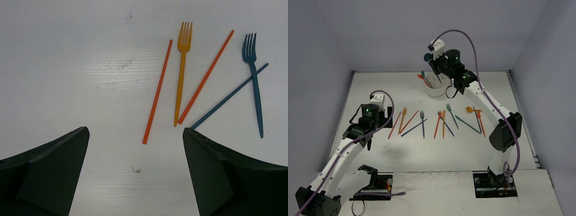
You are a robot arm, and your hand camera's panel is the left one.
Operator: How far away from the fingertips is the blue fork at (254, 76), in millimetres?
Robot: 256 millimetres
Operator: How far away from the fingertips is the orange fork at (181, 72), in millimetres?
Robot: 189 millimetres
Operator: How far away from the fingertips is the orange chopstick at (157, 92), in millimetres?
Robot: 167 millimetres
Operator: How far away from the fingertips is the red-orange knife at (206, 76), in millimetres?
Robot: 206 millimetres
